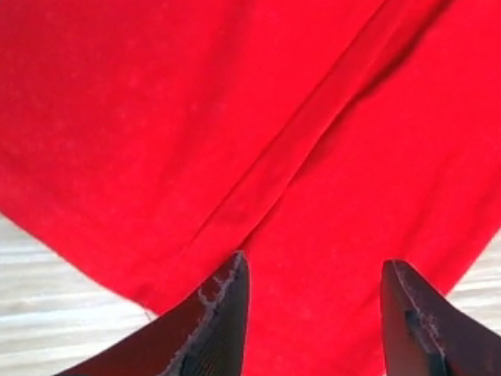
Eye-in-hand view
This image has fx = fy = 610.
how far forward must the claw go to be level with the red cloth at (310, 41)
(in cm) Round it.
About 13 cm.
